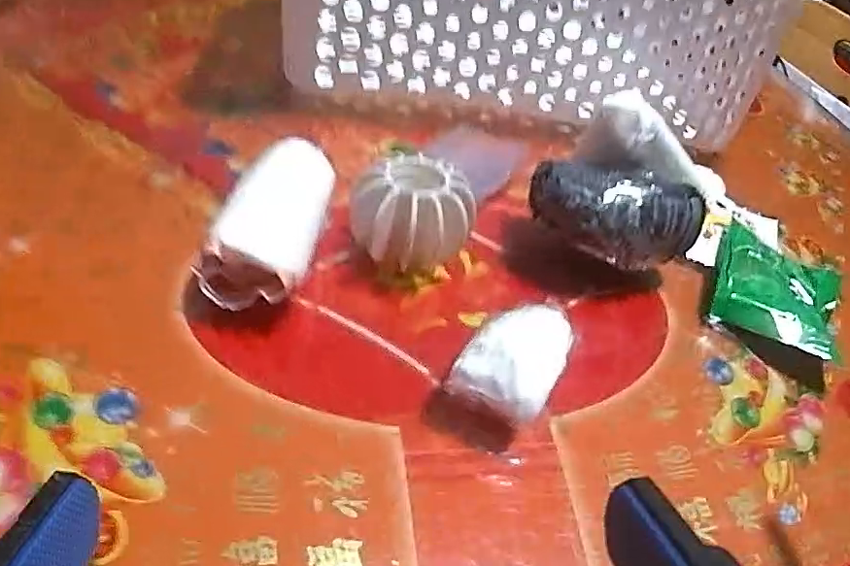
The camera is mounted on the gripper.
How wide must the gripper open to fit around the white roll near 272,220 in m? Answer: To fit around the white roll near 272,220, the fingers should spread 0.034 m.
Locate a small wrapped roll and estimate the distance from the camera (m). Answer: 510,366, 0.158 m
Locate a ribbed ball and estimate the distance from the camera (m). Answer: 413,206, 0.189 m
